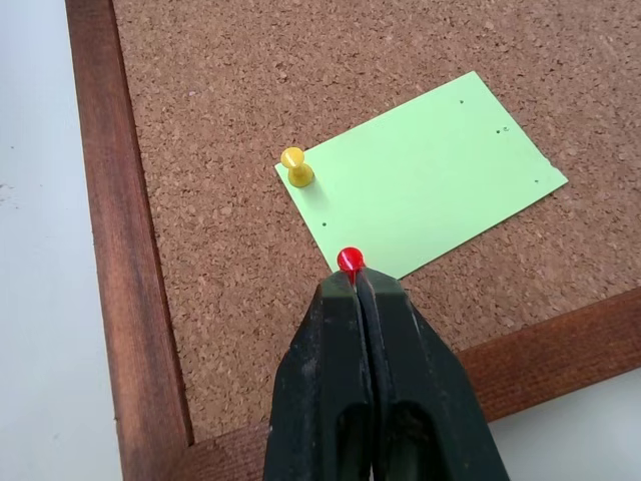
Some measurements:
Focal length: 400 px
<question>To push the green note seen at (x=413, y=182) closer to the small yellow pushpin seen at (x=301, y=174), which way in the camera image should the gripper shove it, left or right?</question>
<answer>left</answer>
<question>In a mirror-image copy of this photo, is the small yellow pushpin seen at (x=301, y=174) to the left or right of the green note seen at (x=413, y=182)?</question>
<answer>right</answer>
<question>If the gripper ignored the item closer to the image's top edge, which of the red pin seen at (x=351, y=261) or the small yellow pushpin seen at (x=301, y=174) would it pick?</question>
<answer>the red pin</answer>
